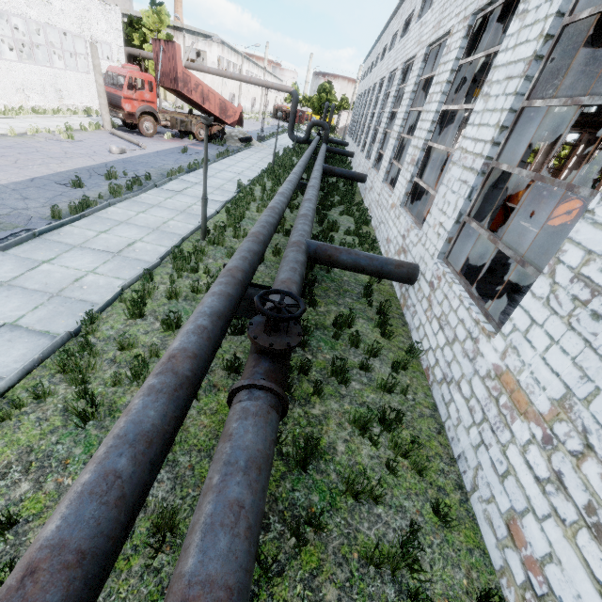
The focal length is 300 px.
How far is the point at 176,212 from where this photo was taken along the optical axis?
427 inches

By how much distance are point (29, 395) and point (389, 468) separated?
16.5ft

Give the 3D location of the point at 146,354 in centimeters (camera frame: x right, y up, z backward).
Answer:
(-266, -92, -518)

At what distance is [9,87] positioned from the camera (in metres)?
19.2

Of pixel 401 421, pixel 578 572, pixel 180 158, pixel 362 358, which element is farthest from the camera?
pixel 180 158

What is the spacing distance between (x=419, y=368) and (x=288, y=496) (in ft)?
12.5

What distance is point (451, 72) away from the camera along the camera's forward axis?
860 cm

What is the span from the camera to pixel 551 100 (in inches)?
178

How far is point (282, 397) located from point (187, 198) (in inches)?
445

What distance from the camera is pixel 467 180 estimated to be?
6.21 metres

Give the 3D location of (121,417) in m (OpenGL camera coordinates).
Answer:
(-1.75, -1.14, -2.95)

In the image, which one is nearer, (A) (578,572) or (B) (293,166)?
(A) (578,572)

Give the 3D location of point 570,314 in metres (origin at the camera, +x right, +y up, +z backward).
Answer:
(2.96, -0.15, -3.30)

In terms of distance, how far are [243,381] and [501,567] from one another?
3665 mm

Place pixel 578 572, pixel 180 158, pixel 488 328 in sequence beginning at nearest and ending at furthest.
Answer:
pixel 578 572
pixel 488 328
pixel 180 158

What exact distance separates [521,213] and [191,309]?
28114 millimetres

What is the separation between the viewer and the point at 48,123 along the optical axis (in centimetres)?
1875

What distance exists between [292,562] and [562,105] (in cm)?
689

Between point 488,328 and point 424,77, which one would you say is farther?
point 424,77

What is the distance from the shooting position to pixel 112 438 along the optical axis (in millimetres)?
2703

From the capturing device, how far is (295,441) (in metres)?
4.39

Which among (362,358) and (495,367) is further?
(362,358)

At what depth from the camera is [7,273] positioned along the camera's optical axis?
6.18 metres
